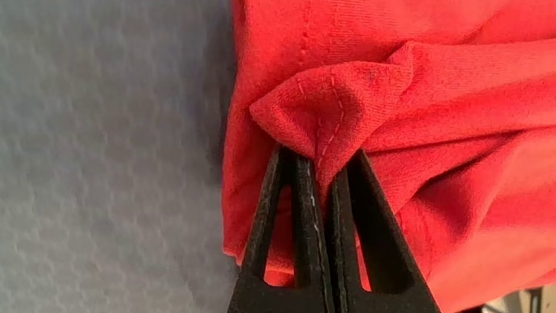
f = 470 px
Operator: need distance the point at (x=321, y=122) to the point at (x=407, y=223)
(in cm) A rough figure will do. Format: JSON
Robot: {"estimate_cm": 5}
Operator: Estimate how far from the lens the point at (x=50, y=196) is. (in cm) A rough figure will do. Format: JSON
Robot: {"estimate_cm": 12}
Operator: Say the depth of the point at (x=96, y=272). (in cm) A rough figure will do. Format: JSON
Robot: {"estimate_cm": 14}
Operator: what depth is the point at (x=223, y=162) at
(in cm) A rough figure will do. Format: JSON
Robot: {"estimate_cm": 12}
Operator: The point at (x=428, y=8) is how far from the camera? (in cm) A rough figure will do. Format: JSON
Robot: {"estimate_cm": 12}
